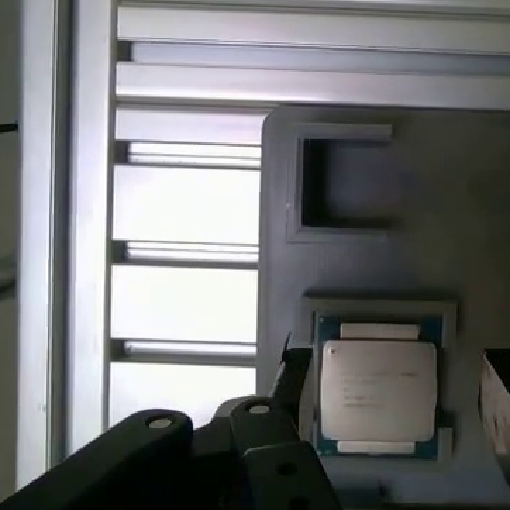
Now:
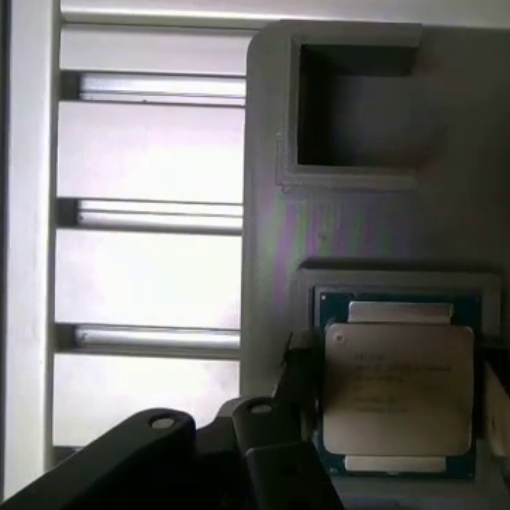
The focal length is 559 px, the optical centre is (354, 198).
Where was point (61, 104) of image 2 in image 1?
[115, 168]
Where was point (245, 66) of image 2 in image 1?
[260, 138]
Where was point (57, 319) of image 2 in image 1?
[112, 335]
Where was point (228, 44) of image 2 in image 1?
[247, 120]
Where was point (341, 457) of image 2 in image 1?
[334, 441]
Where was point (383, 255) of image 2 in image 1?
[368, 285]
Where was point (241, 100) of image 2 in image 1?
[257, 163]
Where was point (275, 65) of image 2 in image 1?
[283, 138]
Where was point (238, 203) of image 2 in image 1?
[255, 244]
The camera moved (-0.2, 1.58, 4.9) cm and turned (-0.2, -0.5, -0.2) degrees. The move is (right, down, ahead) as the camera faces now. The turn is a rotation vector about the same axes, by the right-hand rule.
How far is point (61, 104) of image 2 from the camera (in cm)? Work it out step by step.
Match in image 1: (115, 168)
Lens distortion: small
Without the rotation = (115, 168) rotated by (0.2, 0.5, 0.2) degrees = (121, 165)
Disparity in y = 165 - 104 = 61 px
Pixels from centre = 165 - 198 = -33 px
Depth = (focal length * move down - pixels from centre * move ahead) / disparity = (559 * 1.58 - (-33) * 4.9) / 61 = (883.22 - (-161.7)) / 61 = 1044.92 / 61 = 17.1 cm
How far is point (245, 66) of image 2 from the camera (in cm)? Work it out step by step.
Match in image 1: (260, 138)
Lens distortion: small
Without the rotation = (260, 138) rotated by (0.2, 0.5, 0.2) degrees = (265, 136)
Disparity in y = 136 - 66 = 70 px
Pixels from centre = 136 - 198 = -62 px
Depth = (focal length * move down - pixels from centre * move ahead) / disparity = (559 * 1.58 - (-62) * 4.9) / 70 = (883.22 - (-303.8)) / 70 = 1187.02 / 70 = 17.0 cm
